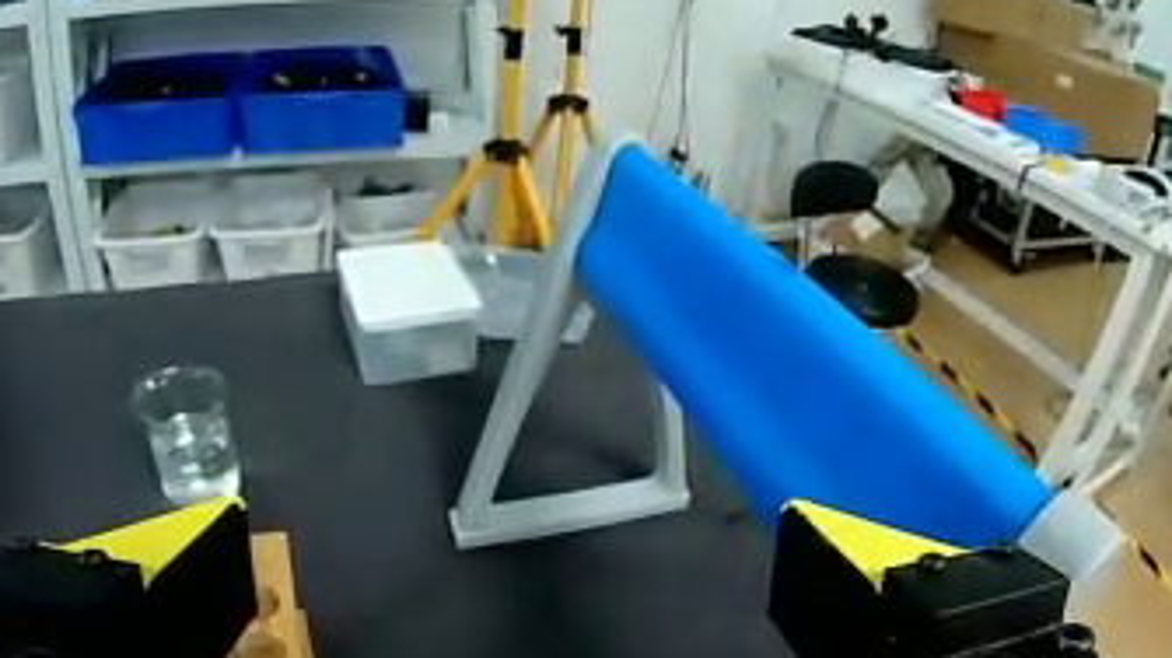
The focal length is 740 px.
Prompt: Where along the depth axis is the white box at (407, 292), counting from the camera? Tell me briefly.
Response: 0.622 metres, roughly.

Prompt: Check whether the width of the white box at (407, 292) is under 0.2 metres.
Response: yes

